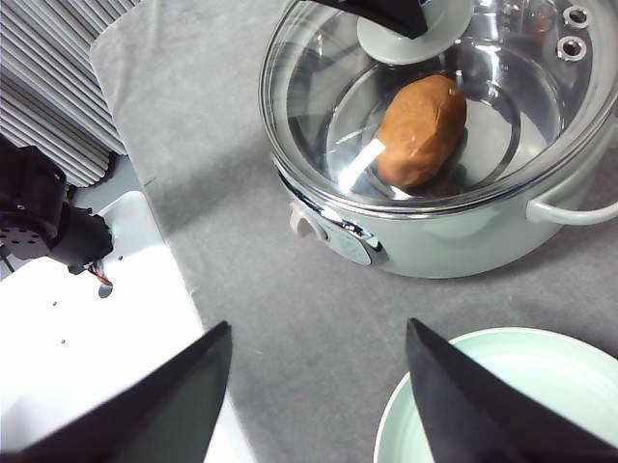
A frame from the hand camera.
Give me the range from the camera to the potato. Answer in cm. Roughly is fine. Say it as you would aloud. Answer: Thirty-two centimetres
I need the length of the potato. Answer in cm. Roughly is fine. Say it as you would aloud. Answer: Nine centimetres
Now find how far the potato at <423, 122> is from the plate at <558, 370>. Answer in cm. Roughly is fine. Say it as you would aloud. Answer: Twenty centimetres
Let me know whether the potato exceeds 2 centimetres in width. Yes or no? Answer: Yes
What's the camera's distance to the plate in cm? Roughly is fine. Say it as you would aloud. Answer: Thirty-one centimetres
